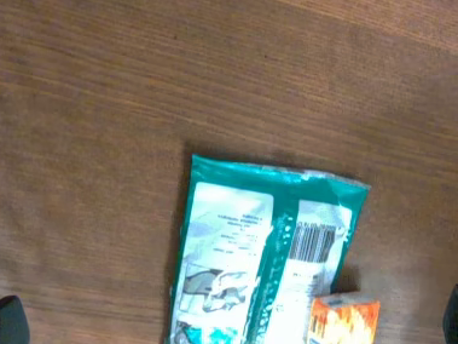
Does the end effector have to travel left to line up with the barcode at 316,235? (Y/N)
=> N
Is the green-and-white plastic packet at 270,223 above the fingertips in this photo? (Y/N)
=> Y
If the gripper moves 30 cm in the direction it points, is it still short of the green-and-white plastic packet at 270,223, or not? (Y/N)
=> N
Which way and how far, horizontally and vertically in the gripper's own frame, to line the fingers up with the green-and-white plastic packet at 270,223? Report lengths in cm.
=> right by 3.2 cm / down by 8.9 cm
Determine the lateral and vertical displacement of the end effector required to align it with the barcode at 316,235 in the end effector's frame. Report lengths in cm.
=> right by 6.9 cm / down by 10.3 cm
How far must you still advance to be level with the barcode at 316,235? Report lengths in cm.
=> 18.6 cm
